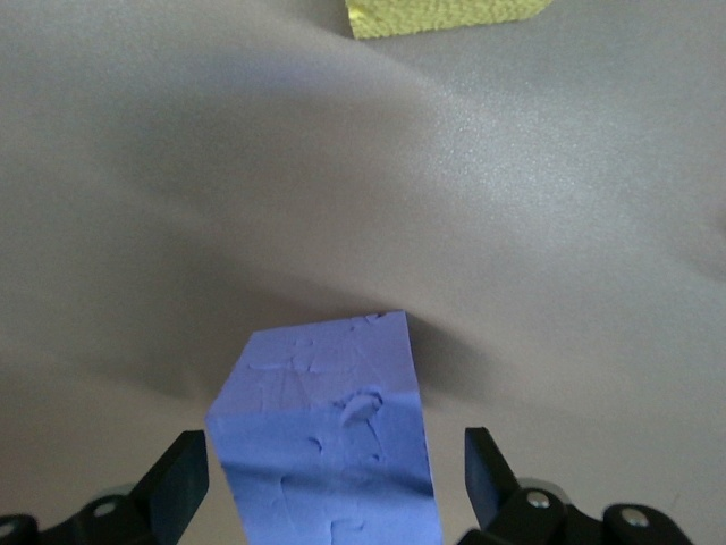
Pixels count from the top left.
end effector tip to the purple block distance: 0.048 metres.
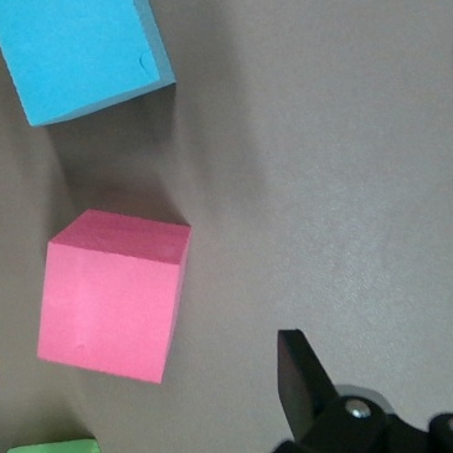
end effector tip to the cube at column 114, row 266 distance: 0.051 metres.
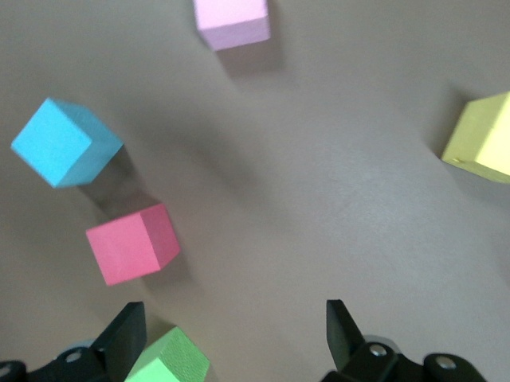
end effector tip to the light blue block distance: 0.236 metres.
